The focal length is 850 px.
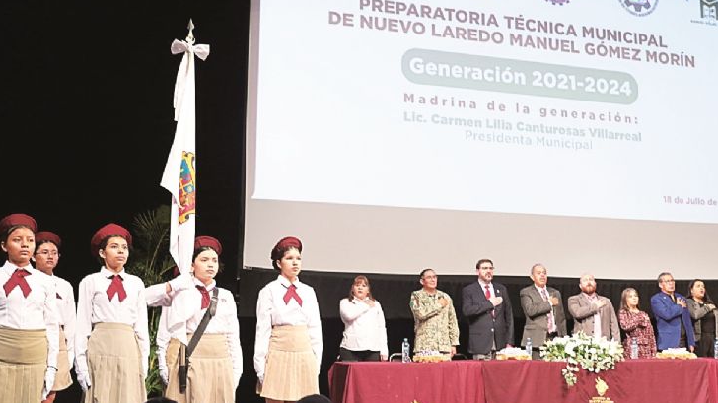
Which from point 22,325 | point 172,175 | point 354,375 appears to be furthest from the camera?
point 354,375

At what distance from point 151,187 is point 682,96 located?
5.05 metres

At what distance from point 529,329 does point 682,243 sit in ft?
6.06

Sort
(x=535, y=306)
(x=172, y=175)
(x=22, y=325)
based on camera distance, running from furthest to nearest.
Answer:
(x=535, y=306) → (x=172, y=175) → (x=22, y=325)

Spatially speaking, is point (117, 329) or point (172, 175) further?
point (172, 175)

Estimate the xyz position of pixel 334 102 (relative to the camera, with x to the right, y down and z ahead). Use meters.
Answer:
(-0.20, -0.82, 7.18)

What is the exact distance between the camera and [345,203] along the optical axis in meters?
7.14

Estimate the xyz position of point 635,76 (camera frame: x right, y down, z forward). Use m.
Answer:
(2.60, -1.18, 7.96)

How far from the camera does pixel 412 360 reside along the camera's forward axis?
689 cm

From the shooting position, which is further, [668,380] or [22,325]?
[668,380]

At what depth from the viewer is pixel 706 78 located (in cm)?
825

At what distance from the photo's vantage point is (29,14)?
743 cm

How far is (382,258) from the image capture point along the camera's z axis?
7.23 m

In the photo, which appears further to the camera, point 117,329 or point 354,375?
point 354,375

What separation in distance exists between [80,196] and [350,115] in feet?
8.03

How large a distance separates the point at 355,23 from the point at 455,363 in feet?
9.80

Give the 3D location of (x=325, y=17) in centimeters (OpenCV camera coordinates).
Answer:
(-28, -155, 723)

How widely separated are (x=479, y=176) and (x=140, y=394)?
4.07 metres

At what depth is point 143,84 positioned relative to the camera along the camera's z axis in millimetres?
7750

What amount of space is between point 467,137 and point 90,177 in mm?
3308

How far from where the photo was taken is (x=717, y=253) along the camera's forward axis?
8109 mm

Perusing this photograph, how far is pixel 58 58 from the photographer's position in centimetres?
748

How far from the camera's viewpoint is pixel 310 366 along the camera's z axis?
4634mm
